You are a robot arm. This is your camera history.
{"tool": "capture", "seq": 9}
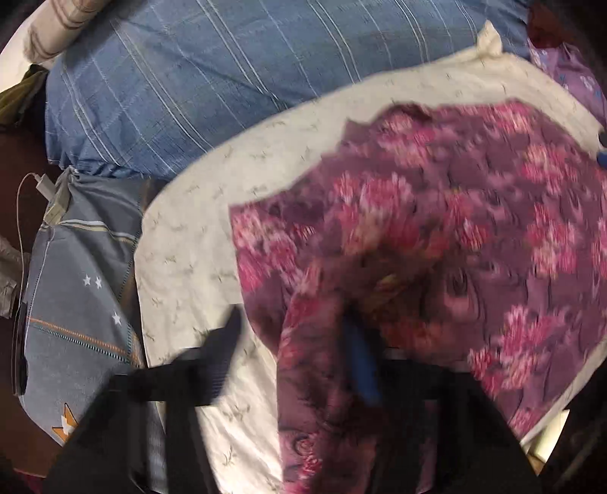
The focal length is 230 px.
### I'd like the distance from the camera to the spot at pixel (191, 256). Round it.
~28 centimeters.

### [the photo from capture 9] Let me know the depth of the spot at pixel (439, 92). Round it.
~26 centimeters.

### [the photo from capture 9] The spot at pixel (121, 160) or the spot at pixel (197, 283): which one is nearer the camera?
The spot at pixel (197, 283).

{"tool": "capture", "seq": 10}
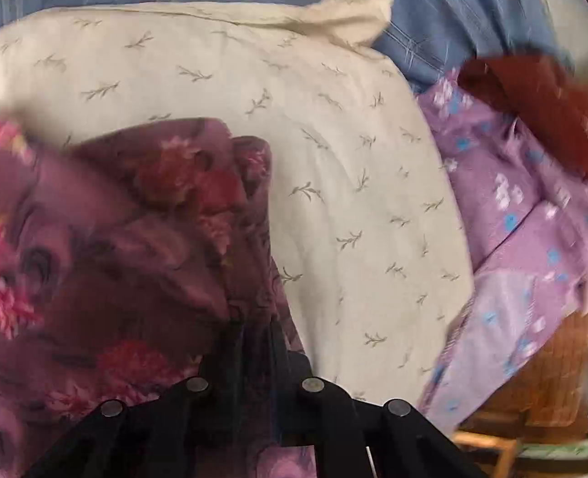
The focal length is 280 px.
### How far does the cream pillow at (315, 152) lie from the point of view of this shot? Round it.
~22 centimeters.

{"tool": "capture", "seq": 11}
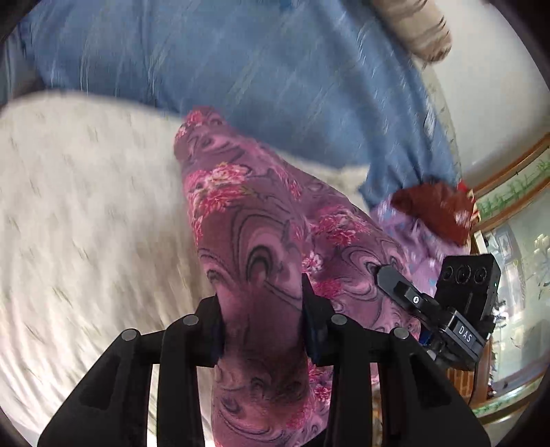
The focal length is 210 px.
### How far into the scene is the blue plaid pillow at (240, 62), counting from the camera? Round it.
~27 centimeters.

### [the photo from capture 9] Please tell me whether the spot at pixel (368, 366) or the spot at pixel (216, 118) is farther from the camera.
The spot at pixel (216, 118).

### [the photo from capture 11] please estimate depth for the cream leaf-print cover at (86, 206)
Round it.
~16 centimeters.

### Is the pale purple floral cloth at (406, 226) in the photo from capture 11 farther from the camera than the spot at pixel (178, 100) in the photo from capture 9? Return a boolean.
True

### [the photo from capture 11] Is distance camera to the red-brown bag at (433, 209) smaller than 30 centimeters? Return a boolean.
False

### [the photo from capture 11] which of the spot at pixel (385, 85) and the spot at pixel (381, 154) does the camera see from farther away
The spot at pixel (381, 154).

